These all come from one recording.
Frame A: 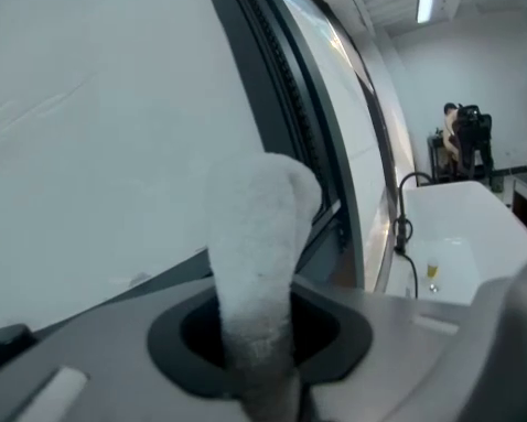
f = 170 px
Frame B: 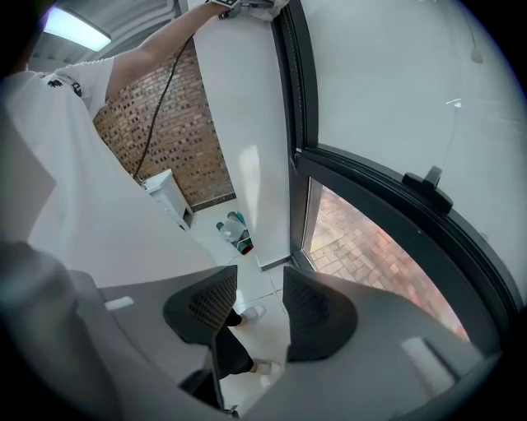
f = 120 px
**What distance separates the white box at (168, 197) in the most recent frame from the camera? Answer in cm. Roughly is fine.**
~114 centimetres

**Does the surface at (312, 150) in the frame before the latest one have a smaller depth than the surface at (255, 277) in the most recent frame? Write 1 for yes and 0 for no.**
1

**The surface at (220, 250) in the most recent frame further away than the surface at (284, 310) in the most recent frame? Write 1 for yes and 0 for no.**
1

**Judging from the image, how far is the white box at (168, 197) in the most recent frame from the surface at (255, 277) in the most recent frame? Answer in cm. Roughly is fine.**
~118 centimetres

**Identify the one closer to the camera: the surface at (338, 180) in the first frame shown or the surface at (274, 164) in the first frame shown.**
the surface at (274, 164) in the first frame shown

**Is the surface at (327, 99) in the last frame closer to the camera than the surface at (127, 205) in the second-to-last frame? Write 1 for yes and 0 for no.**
0

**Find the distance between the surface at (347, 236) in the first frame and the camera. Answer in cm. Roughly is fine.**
~26 centimetres

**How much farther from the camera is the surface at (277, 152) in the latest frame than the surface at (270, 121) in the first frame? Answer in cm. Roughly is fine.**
25 centimetres

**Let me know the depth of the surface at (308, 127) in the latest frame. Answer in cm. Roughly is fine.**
~34 centimetres

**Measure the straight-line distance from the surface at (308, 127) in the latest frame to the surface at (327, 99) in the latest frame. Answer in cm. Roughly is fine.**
~10 centimetres

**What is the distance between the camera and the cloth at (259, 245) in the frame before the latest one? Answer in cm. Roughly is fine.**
~8 centimetres

